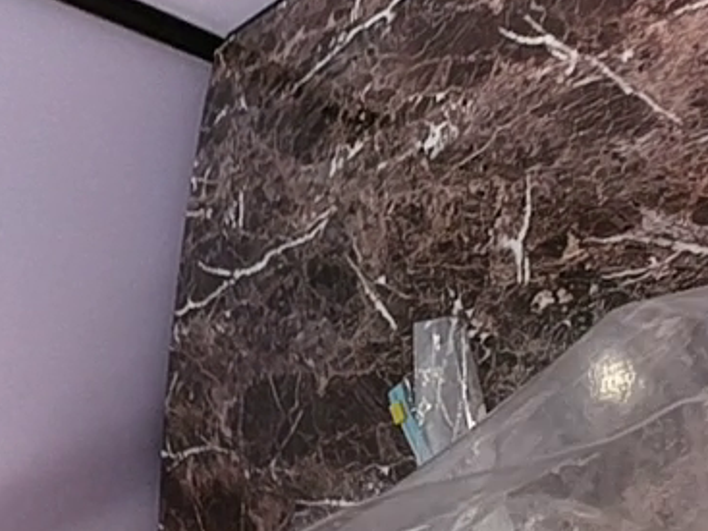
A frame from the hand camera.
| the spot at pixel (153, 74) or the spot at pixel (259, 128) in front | The spot at pixel (259, 128) |
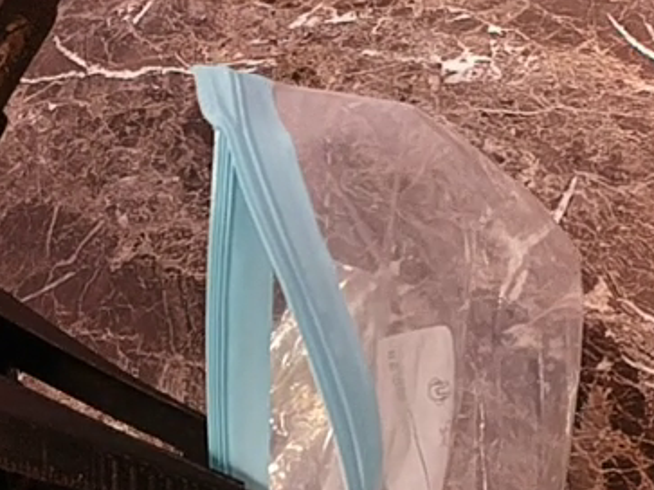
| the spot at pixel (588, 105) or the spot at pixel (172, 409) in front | The spot at pixel (172, 409) |
